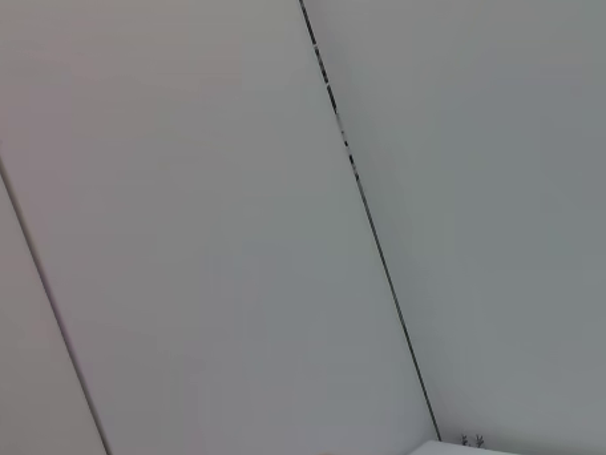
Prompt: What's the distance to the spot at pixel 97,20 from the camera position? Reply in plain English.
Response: The distance between the lens and the spot at pixel 97,20 is 79.6cm.

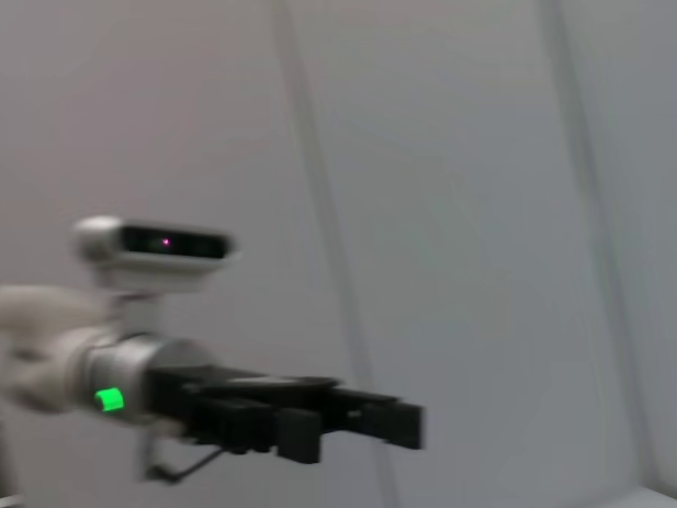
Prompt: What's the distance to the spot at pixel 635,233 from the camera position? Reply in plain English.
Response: The distance between the lens and the spot at pixel 635,233 is 89.6cm.

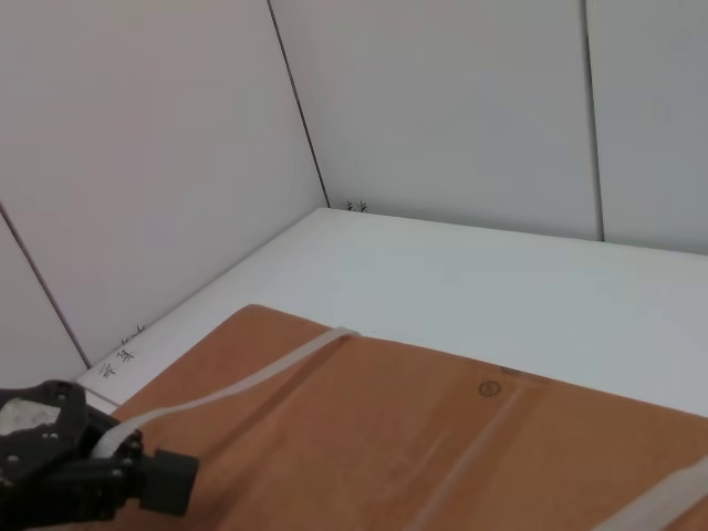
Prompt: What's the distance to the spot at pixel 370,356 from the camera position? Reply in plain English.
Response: The distance between the lens and the spot at pixel 370,356 is 63.4cm.

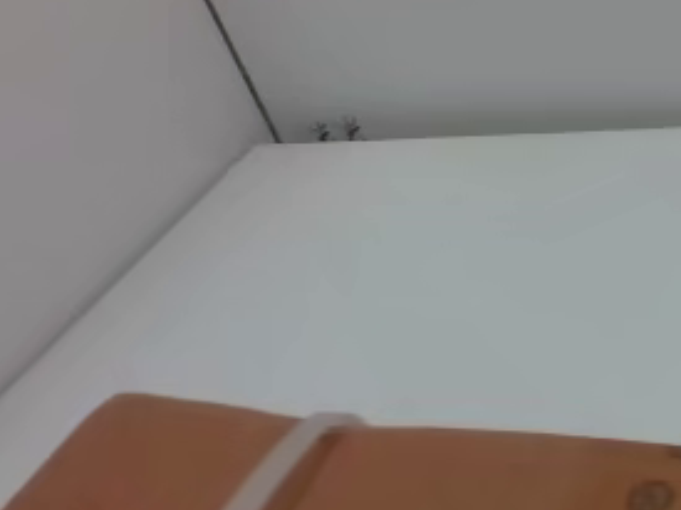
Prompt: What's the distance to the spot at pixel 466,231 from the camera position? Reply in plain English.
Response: The distance between the lens and the spot at pixel 466,231 is 80.3cm.

